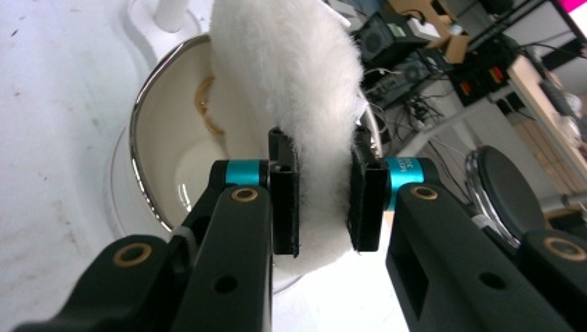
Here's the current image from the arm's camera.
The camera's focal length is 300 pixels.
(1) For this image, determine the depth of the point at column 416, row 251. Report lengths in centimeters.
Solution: 6.4 cm
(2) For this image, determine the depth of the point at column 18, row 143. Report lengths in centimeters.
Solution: 16.7 cm
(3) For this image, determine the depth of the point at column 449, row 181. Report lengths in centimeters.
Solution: 172.0 cm
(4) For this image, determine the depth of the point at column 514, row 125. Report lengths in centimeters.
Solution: 166.1 cm
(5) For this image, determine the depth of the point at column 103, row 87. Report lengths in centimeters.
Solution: 20.6 cm
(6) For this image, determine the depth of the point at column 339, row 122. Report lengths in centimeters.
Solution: 10.2 cm
